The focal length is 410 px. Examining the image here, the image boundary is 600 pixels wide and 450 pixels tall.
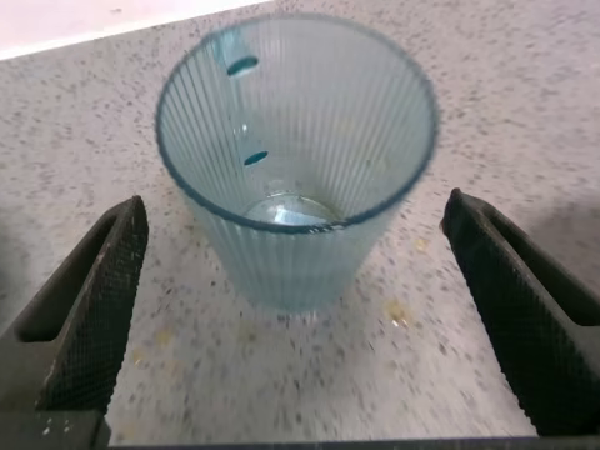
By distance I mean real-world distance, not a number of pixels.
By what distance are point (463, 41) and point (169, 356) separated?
27.6 cm

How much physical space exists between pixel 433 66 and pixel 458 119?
4.6 cm

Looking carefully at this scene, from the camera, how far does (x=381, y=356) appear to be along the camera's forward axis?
7.53 inches

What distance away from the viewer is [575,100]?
0.266m

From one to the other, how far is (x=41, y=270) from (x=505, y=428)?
0.236m

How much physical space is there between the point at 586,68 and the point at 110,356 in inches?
12.90

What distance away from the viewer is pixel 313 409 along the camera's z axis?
18.0 cm

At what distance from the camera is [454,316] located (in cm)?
20.1

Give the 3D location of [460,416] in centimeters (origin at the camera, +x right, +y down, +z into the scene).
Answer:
(6.9, 8.4, 18.1)

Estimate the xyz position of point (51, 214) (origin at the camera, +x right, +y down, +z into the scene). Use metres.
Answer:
(-0.143, -0.006, 0.220)

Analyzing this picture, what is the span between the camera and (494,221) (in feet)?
0.349

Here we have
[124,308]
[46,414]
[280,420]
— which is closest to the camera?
[46,414]

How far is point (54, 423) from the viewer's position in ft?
0.189

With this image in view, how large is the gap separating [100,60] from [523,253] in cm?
28.5

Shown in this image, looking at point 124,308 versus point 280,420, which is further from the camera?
point 280,420

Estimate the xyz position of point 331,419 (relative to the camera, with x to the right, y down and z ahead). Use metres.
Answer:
(0.014, 0.085, 0.178)

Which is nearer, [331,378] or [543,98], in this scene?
[331,378]

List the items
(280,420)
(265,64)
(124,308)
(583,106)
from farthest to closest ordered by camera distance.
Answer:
1. (583,106)
2. (280,420)
3. (265,64)
4. (124,308)

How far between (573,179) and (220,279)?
204 mm

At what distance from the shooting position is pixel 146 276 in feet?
0.671

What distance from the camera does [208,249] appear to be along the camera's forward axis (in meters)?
0.212

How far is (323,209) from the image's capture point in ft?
0.718

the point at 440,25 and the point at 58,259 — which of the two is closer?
the point at 58,259
